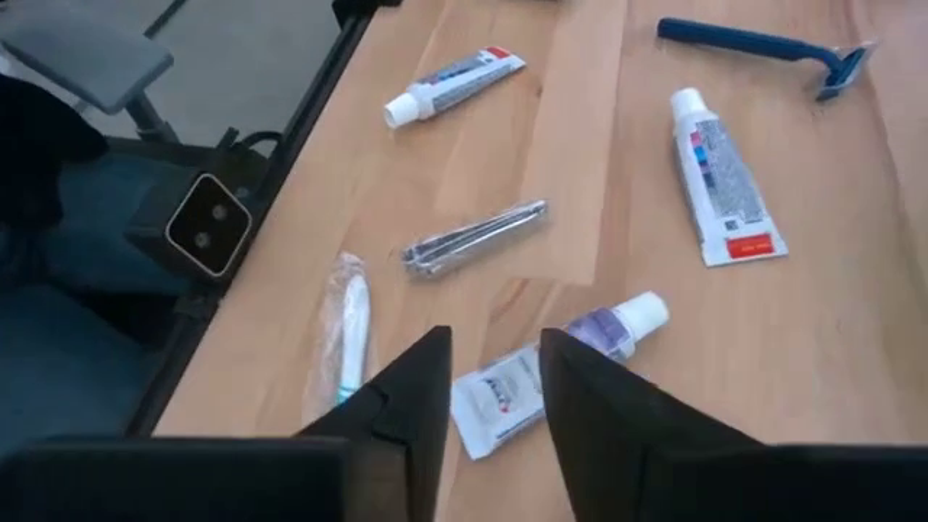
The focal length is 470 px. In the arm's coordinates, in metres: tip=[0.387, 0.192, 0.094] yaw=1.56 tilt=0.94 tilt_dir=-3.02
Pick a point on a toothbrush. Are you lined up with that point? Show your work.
Toothbrush: pixel (355, 312)
Where the gripper would land if lowered vertically: (529, 440)
Gap right in the image: about -0.083 m
Gap up in the image: about 0.062 m
Image right, in the arm's axes = (cos(yaw), sin(yaw)) = (cos(1.56), sin(1.56)) = (0.011, 1.000)
Image up, in the arm's axes = (-sin(yaw), cos(yaw)) = (-1.000, 0.011)
Move = gap right * image right + gap up * image up = -0.083 * (0.011, 1.000) + 0.062 * (-1.000, 0.011) = (-0.063, -0.082) m
Goal = tip + move = (0.387, 0.192) + (-0.063, -0.082) = (0.324, 0.110) m
Distance to move = sqrt((-0.063)^2 + (-0.082)^2) = 0.103 m
Lined up (within 0.02 m)? 0.103 >= 0.02, so no
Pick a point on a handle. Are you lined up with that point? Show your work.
Handle: pixel (677, 29)
Where the gripper would land if lowered vertically: (529, 440)
Gap right in the image: about 0.113 m
Gap up in the image: about 0.246 m
Image right, in the arm's axes = (cos(yaw), sin(yaw)) = (cos(1.56), sin(1.56)) = (0.011, 1.000)
Image up, in the arm's axes = (-sin(yaw), cos(yaw)) = (-1.000, 0.011)
Move = gap right * image right + gap up * image up = 0.113 * (0.011, 1.000) + 0.246 * (-1.000, 0.011) = (-0.245, 0.116) m
Goal = tip + move = (0.387, 0.192) + (-0.245, 0.116) = (0.142, 0.308) m
Distance to move = sqrt((-0.245)^2 + 0.116^2) = 0.271 m
Lined up (within 0.02 m)? 0.271 >= 0.02, so no
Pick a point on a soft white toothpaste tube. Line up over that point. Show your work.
Soft white toothpaste tube: pixel (445, 87)
Where the gripper would land if lowered vertically: (529, 440)
Gap right in the image: about -0.037 m
Gap up in the image: about 0.209 m
Image right, in the arm's axes = (cos(yaw), sin(yaw)) = (cos(1.56), sin(1.56)) = (0.011, 1.000)
Image up, in the arm's axes = (-sin(yaw), cos(yaw)) = (-1.000, 0.011)
Move = gap right * image right + gap up * image up = -0.037 * (0.011, 1.000) + 0.209 * (-1.000, 0.011) = (-0.209, -0.035) m
Goal = tip + move = (0.387, 0.192) + (-0.209, -0.035) = (0.178, 0.157) m
Distance to move = sqrt((-0.209)^2 + (-0.035)^2) = 0.212 m
Lined up before the move (within 0.02 m)? 0.212 >= 0.02, so no
